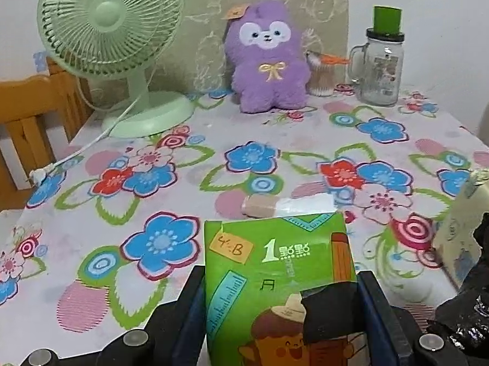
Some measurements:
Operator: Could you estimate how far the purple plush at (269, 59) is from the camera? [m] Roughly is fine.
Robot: 0.55 m
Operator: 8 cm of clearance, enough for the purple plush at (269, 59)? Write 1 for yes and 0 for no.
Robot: 0
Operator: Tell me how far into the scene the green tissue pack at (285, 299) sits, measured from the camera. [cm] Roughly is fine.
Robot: 10 cm
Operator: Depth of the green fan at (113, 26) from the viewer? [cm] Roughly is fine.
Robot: 37 cm
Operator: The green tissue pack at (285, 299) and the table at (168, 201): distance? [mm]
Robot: 308 mm
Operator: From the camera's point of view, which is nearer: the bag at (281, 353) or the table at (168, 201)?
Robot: the bag
